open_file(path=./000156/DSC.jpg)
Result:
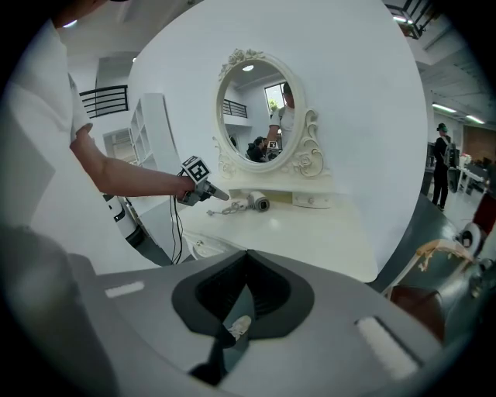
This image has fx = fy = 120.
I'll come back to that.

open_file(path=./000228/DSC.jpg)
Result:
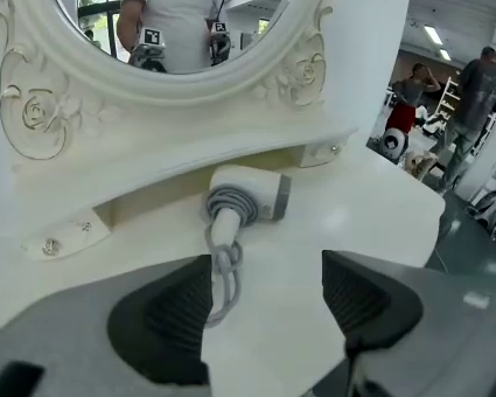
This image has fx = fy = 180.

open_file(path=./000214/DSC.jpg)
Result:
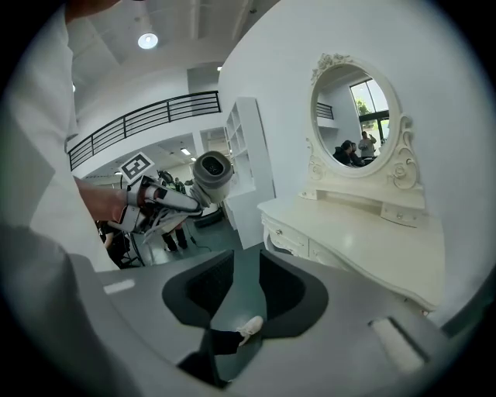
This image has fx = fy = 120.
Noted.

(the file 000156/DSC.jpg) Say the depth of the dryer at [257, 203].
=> ~52.7 centimeters
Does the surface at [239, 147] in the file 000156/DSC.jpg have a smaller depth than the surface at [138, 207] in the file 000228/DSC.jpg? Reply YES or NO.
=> NO
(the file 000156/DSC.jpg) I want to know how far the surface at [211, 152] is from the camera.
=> ~86.5 centimeters
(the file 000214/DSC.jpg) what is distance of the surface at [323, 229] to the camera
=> ~42.5 centimeters
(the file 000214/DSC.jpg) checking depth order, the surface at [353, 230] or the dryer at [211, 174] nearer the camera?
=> the dryer at [211, 174]
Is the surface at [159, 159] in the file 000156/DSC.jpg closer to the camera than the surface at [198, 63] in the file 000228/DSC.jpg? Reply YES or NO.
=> NO
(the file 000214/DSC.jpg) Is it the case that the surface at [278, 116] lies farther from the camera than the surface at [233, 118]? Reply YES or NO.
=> NO
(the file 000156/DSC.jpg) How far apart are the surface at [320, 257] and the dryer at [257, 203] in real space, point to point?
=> ~32.8 centimeters
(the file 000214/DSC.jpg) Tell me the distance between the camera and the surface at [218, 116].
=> ~324.3 centimeters
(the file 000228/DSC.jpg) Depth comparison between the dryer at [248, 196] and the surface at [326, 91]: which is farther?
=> the surface at [326, 91]
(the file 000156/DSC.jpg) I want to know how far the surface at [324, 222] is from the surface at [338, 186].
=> ~24.8 centimeters
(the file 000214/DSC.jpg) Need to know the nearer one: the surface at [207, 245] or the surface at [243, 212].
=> the surface at [243, 212]
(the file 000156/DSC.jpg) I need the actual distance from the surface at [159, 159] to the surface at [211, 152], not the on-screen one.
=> ~64.3 centimeters
